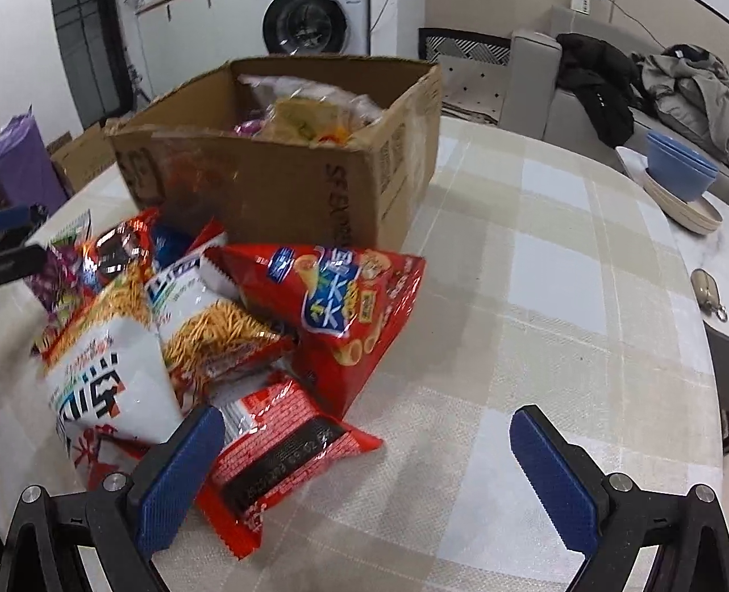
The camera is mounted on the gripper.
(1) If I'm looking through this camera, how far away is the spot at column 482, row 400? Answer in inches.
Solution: 7.0 inches
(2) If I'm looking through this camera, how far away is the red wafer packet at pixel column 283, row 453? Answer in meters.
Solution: 0.134 meters
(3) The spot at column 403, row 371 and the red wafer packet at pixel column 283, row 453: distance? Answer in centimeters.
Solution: 8.3 centimeters
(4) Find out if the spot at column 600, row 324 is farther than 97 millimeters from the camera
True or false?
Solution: True
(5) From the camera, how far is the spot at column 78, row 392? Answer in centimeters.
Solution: 10.2 centimeters
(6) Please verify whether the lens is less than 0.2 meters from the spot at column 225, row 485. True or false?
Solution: True
